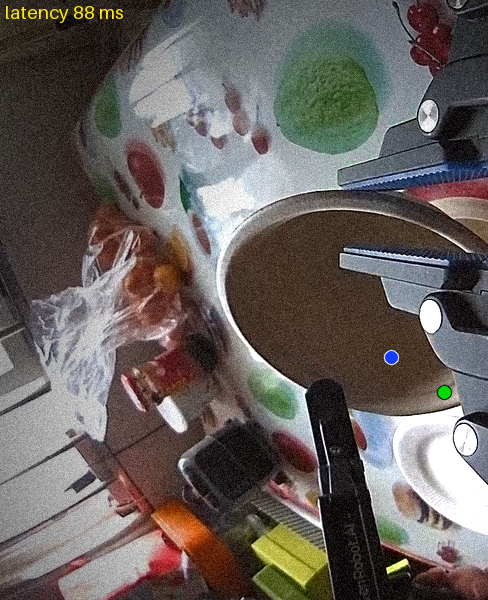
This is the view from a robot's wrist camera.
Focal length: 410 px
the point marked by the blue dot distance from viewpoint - 7.5 in
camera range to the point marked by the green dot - 6.6 in
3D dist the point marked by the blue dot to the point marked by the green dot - 1.3 in
